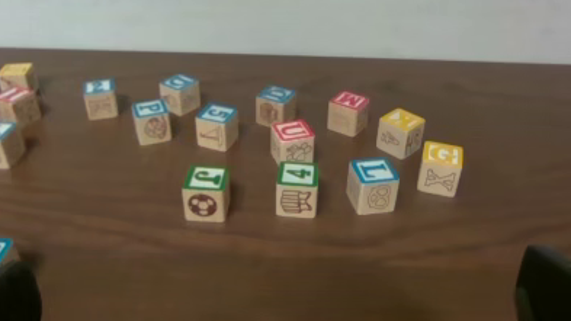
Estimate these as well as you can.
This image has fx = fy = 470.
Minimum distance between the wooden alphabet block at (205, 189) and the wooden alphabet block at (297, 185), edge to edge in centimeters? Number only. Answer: 3.4
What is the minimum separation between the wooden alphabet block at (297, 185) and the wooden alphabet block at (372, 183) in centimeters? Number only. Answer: 2.7
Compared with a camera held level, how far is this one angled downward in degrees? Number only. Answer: 36
